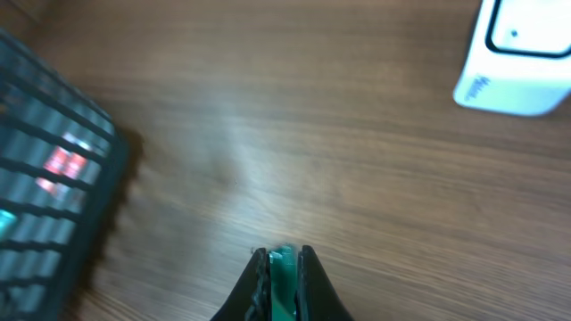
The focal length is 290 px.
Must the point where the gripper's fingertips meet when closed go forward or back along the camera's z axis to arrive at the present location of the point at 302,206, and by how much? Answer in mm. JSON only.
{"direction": "forward", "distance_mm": 241}

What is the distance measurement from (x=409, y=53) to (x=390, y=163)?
15.4 cm

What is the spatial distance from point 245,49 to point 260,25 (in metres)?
0.049

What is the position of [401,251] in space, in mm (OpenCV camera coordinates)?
(117, 92, 295)

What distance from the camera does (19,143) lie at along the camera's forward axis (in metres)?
0.273

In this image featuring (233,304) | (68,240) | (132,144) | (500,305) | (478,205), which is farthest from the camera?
(132,144)

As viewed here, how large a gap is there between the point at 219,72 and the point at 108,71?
21.9 centimetres

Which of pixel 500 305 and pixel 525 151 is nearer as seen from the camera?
pixel 500 305

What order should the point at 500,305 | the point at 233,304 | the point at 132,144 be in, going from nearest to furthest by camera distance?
the point at 233,304, the point at 500,305, the point at 132,144

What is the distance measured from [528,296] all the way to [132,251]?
429mm

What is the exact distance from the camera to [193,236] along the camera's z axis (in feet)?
1.164

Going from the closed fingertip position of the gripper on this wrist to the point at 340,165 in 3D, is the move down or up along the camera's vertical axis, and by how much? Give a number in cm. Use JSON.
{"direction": "up", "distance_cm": 2.9}

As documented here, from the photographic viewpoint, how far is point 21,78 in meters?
0.265

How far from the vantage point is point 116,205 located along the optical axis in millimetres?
398

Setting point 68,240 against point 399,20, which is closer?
point 68,240

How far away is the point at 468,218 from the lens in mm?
290

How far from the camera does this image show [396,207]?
311 mm

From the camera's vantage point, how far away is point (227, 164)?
0.379 m

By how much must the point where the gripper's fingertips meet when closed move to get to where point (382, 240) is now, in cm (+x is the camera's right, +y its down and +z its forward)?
(10.1, 4.9, 20.8)

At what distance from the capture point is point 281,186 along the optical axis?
351mm

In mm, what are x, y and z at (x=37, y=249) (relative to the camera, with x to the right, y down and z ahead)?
(-284, 101, 327)

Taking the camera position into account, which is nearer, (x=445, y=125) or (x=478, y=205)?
(x=478, y=205)

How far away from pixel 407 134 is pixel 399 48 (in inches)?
4.92

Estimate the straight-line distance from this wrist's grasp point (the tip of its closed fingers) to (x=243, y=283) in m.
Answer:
0.026

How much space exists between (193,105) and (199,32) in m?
0.145

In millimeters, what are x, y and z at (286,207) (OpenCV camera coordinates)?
(0, 54, 340)

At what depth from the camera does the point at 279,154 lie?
36.7 centimetres
